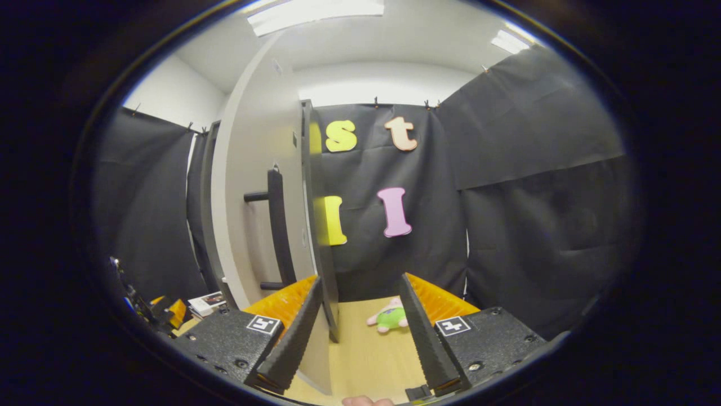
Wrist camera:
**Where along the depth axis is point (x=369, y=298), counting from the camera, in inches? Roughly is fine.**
37in

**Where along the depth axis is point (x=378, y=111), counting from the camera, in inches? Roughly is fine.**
41in

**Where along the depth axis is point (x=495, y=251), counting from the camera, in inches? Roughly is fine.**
28in

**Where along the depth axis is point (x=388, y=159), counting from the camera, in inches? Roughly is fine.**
40in

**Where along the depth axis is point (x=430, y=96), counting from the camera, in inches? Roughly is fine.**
41in

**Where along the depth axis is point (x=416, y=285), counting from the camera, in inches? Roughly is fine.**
5in

